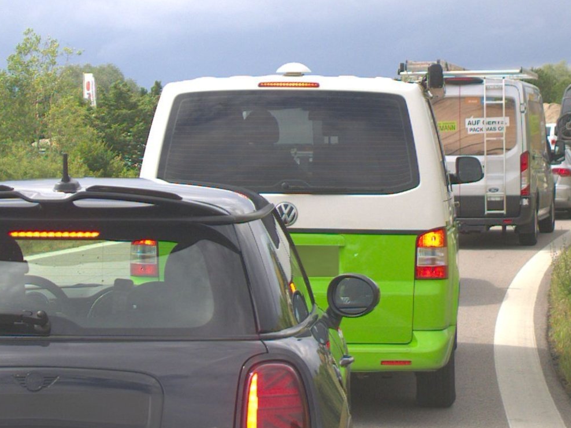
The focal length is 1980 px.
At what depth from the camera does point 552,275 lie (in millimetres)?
23038

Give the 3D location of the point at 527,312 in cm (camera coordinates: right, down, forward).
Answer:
(223, 90, 1838)

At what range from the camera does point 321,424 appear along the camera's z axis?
532 centimetres

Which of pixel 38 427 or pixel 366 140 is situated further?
pixel 366 140

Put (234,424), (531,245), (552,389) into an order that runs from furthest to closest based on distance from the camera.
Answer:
(531,245)
(552,389)
(234,424)

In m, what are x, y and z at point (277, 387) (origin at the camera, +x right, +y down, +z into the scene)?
(-0.02, 0.46, 5.30)

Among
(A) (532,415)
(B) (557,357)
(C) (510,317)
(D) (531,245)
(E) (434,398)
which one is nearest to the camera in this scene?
(E) (434,398)

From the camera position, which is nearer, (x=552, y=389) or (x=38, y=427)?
(x=38, y=427)

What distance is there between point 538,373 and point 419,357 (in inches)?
118

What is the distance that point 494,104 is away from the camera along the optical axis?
93.1 feet

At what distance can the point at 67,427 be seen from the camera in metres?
5.33

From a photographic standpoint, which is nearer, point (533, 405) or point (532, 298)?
point (533, 405)

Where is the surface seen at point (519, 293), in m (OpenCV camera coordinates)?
(2.42, 0.82, 20.57)

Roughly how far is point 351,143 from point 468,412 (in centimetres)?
186

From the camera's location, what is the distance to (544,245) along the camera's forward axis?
2904 centimetres

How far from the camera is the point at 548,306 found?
1898cm

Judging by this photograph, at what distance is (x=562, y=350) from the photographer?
15039 millimetres

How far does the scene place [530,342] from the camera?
51.1 ft

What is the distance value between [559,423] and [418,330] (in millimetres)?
1066

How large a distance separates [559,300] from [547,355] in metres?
5.16

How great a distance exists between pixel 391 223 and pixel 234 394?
5575 mm

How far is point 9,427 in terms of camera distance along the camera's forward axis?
5.34 metres

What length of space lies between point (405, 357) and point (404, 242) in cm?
61
